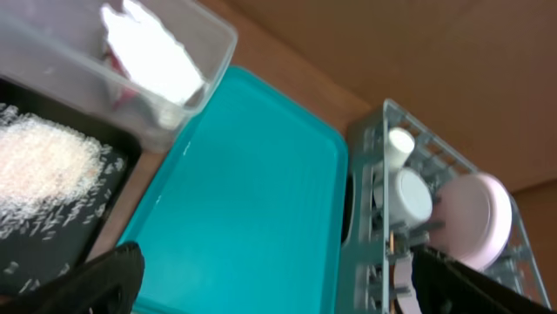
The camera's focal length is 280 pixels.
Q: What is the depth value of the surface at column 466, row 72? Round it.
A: 64 centimetres
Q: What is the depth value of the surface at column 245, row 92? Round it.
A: 52 centimetres
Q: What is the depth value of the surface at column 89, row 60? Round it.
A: 28 centimetres
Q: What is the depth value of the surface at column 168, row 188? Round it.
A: 37 centimetres
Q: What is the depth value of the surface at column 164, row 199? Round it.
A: 36 centimetres
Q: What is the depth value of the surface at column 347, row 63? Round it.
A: 69 centimetres
